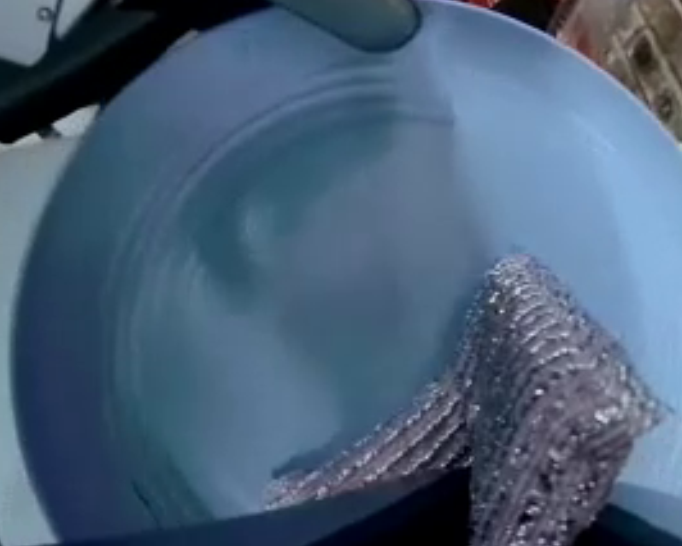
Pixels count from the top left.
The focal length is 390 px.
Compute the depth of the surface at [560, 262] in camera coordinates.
about 134 millimetres
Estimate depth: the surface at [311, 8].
about 109 millimetres
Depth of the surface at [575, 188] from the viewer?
about 133 millimetres
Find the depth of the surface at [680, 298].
about 105 millimetres
